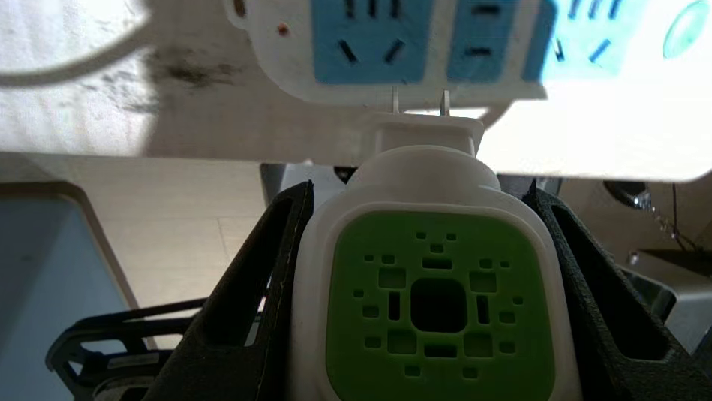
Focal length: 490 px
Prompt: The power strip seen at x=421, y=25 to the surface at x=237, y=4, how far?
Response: 6.6 cm

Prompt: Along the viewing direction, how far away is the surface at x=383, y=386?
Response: 7.4 cm

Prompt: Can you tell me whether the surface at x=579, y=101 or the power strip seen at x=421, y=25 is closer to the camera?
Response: the power strip seen at x=421, y=25

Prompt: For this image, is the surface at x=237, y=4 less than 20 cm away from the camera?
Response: yep

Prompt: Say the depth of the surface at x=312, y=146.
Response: 21.9 cm

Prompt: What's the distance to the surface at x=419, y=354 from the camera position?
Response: 7.7 cm

